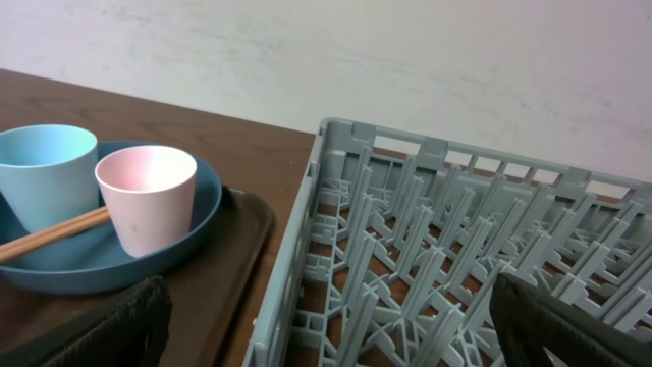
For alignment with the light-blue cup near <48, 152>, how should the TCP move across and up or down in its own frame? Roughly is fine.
252 millimeters to the left, then 28 millimeters down
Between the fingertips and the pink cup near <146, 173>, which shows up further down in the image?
the fingertips
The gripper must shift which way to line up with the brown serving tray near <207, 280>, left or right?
left
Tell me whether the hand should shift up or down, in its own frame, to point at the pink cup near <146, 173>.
down
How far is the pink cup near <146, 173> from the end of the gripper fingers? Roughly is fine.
271 millimeters
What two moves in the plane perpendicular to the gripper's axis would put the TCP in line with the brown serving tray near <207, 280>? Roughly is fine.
103 millimeters to the left, then 130 millimeters down
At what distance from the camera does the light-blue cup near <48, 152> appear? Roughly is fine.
299 millimeters
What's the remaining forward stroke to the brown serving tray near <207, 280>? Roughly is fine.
157 millimeters
